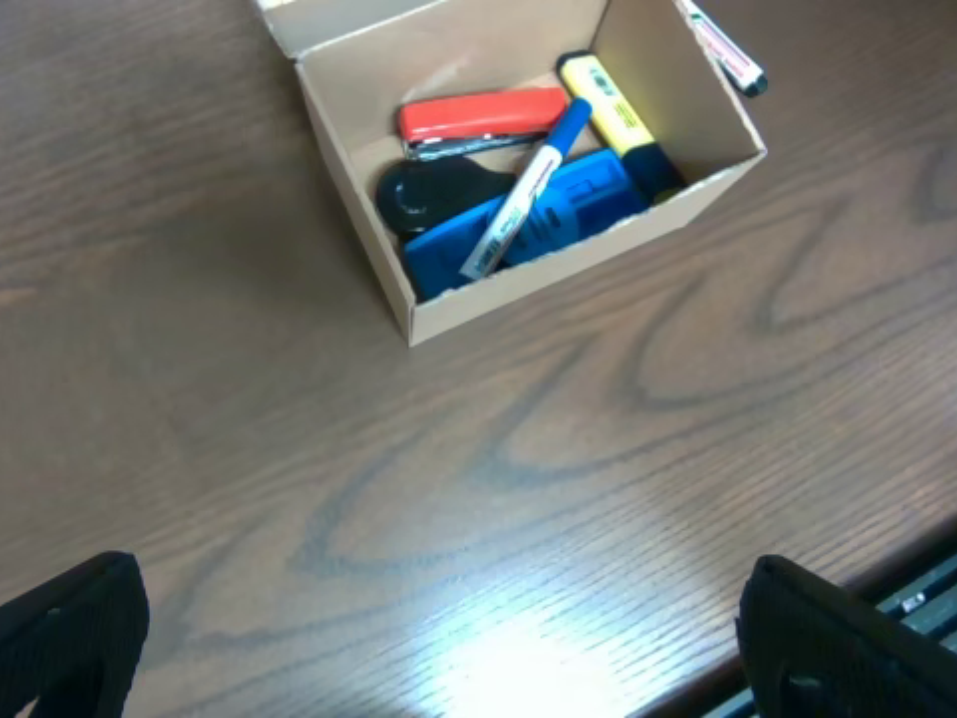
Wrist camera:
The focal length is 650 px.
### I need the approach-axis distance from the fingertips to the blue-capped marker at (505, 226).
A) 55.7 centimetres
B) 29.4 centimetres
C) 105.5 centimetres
B)

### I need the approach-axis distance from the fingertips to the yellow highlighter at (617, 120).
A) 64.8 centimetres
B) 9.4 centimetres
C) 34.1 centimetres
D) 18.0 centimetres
C)

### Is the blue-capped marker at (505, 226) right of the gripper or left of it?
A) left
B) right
B)

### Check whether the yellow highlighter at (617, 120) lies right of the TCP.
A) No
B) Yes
B)

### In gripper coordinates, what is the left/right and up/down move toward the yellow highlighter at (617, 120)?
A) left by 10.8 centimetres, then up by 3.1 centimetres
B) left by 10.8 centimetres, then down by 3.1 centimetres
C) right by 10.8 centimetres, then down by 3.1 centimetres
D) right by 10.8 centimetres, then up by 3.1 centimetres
D)

